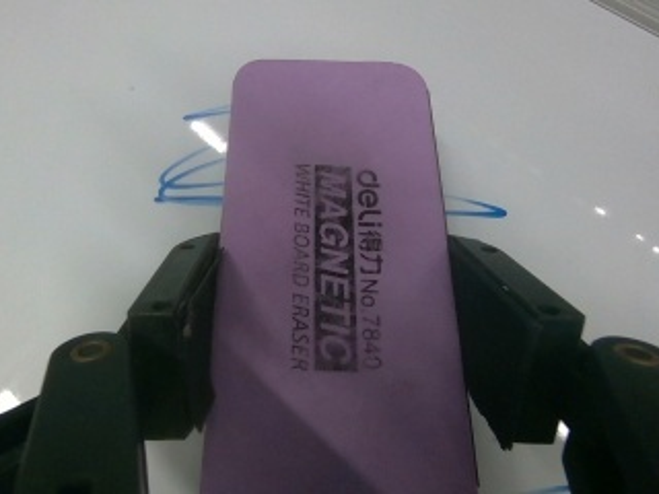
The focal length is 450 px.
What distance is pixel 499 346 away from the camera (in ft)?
0.244

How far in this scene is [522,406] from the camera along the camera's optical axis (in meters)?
0.072

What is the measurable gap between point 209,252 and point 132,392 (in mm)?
32

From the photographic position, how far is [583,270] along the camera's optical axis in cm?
13.4

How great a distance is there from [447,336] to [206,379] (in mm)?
43

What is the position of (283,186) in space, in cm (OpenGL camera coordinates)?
(-0.9, 1.2, -8.8)

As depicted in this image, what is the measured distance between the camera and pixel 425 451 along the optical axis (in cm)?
7.6

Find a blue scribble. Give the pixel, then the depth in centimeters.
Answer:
(188,175), 13.0 centimeters

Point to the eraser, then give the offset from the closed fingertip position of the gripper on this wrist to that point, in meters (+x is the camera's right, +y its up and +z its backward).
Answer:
[336,206], offset (0.003, 0.016, 0.026)

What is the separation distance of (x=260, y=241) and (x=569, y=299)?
93 millimetres

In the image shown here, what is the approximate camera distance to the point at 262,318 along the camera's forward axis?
0.080m

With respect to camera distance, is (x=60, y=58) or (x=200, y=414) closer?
(x=200, y=414)

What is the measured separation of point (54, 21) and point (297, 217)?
0.132 meters

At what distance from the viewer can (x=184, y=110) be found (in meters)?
0.139

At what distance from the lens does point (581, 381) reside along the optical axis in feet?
0.223

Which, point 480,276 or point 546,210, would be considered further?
point 546,210

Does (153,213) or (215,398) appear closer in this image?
(215,398)

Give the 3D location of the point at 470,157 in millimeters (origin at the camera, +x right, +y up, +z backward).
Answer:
(43, 28, -144)

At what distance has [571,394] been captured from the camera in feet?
0.232
